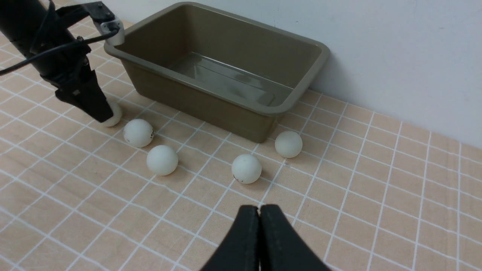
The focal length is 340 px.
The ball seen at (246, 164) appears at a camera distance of 17.2 inches.
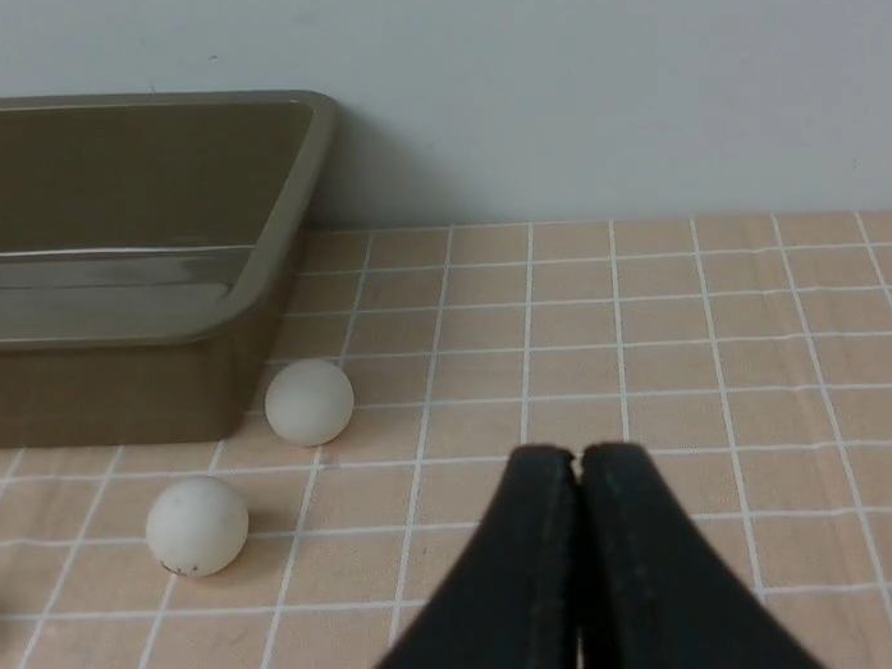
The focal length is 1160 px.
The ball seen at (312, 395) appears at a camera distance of 20.7 inches.
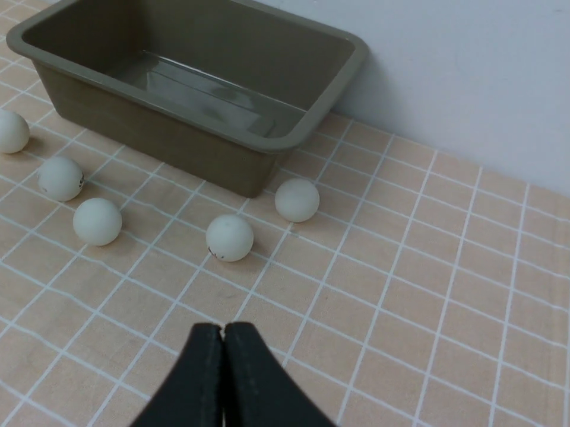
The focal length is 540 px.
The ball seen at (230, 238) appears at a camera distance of 17.0 inches.
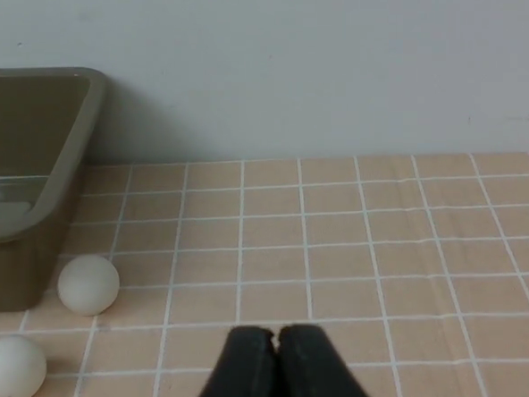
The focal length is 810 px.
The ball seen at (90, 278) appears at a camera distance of 20.7 inches.
